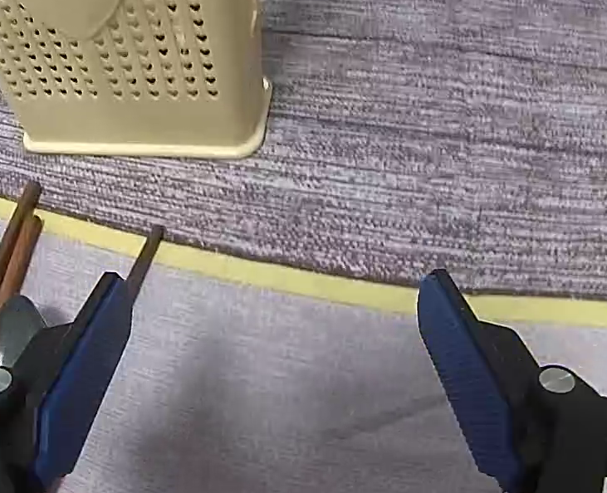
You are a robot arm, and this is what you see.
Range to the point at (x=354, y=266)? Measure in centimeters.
Its depth is about 20.0 cm.
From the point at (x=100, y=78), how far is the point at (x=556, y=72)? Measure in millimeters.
The distance is about 248 mm.
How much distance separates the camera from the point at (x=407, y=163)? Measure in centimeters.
I'd say 22.9 cm.
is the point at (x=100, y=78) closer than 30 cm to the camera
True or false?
true
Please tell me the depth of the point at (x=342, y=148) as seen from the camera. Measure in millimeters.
Roughly 236 mm from the viewpoint.
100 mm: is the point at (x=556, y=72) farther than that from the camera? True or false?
true
